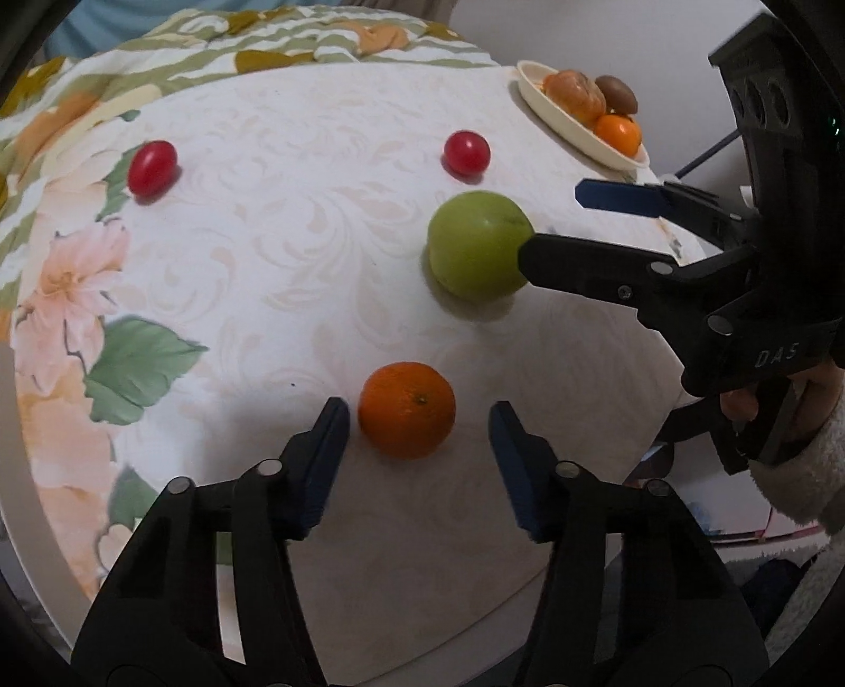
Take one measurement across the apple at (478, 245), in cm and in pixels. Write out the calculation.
Actual size ~ 5.0 cm
Edges: (469, 302), (487, 191)
Size in pixels = sqrt((487 - 469)**2 + (302 - 191)**2) = 112 px
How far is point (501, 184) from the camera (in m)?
0.212
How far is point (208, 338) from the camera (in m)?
0.117
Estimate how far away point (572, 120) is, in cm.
24.5
